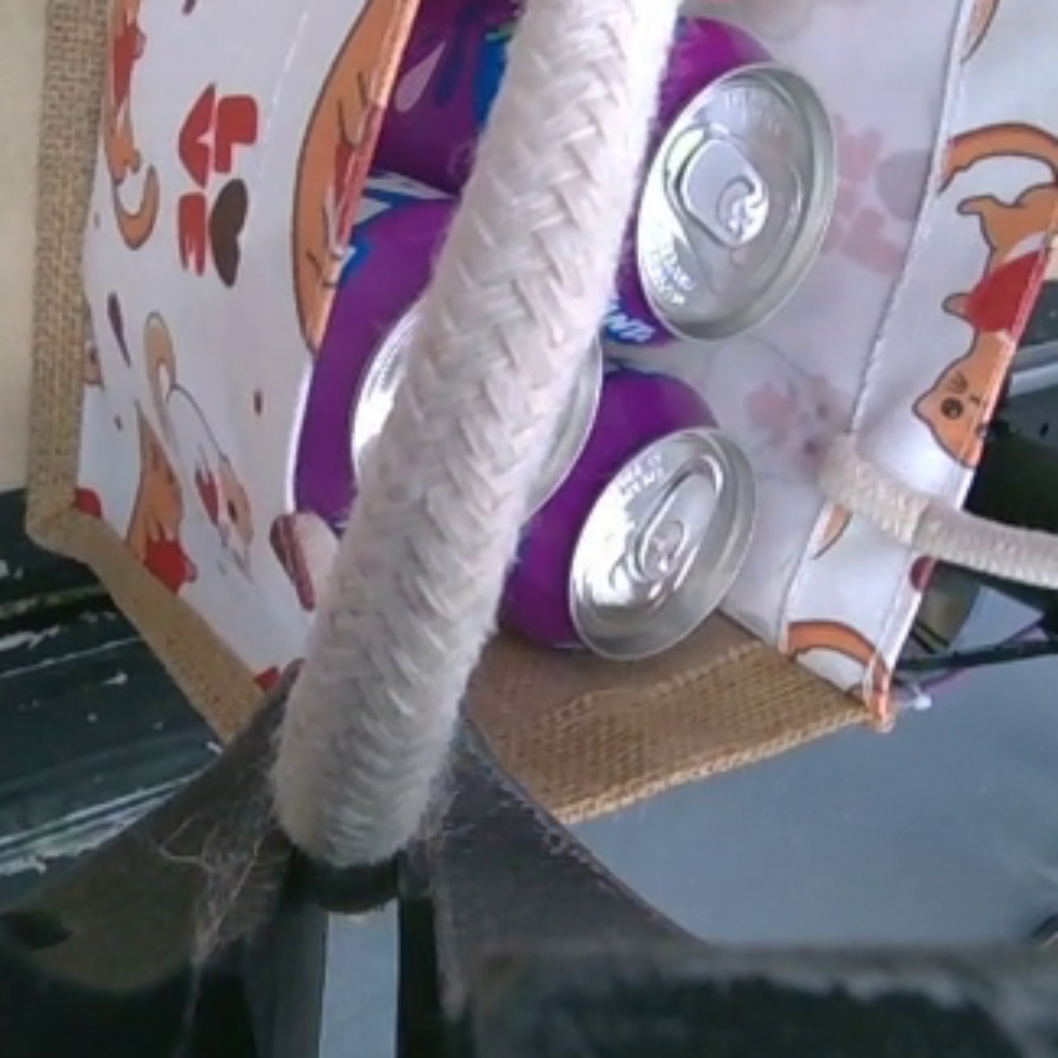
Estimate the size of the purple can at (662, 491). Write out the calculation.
Actual size ~ 5.9 cm
Edges: (582, 646), (709, 403)
Size in pixels = sqrt((709 - 582)**2 + (646 - 403)**2) = 274 px
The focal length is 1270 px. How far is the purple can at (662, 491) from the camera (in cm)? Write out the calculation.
Depth = focal length * actual size / size in pixels = 1270 * 5.9 / 274 = 27.3 cm
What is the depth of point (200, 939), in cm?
7.1
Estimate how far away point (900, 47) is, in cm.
25.1
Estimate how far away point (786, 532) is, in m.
0.281
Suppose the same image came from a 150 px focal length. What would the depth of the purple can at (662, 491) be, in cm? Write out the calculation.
Depth = focal length * actual size / size in pixels = 150 * 5.9 / 274 = 3.2 cm
